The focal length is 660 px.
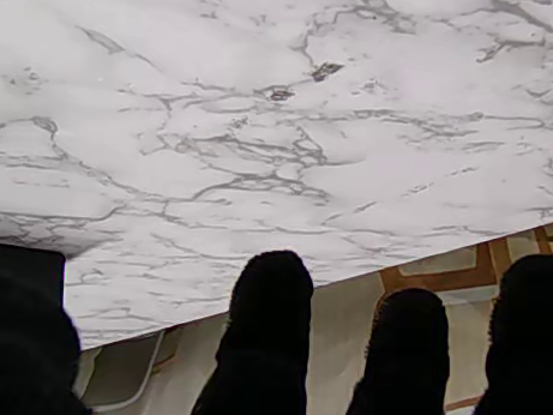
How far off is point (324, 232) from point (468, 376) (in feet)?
0.878

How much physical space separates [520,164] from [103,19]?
23.5cm

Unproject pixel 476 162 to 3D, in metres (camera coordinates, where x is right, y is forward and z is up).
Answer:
(0.110, 0.349, 0.024)

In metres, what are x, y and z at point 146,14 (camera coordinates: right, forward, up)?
(-0.041, 0.223, 0.062)

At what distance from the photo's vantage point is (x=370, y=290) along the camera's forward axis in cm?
71.5

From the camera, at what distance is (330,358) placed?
2.350 feet

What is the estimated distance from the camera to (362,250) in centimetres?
49.9

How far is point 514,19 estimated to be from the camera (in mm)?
228

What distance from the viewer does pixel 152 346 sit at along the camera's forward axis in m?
0.933

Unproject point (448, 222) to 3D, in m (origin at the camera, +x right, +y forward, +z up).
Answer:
(0.120, 0.444, -0.011)

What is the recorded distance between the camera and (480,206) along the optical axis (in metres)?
0.420

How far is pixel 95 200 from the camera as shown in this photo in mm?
382

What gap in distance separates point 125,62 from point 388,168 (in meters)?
0.157

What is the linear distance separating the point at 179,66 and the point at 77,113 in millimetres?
56

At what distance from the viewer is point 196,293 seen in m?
0.610

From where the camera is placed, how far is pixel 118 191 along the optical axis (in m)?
0.367

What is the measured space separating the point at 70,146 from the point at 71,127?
0.065ft
